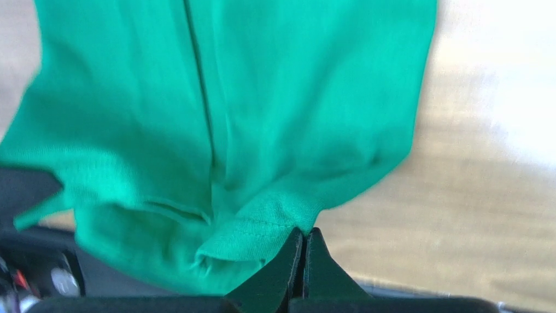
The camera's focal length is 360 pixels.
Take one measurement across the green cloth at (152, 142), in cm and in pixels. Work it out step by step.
Actual size ~ 20.3 cm
Edges: (2, 142), (411, 142)
Size in the image = 411 - 2 = 409 px
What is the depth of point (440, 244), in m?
0.22
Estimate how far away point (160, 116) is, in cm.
21.6
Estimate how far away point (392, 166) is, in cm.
19.9
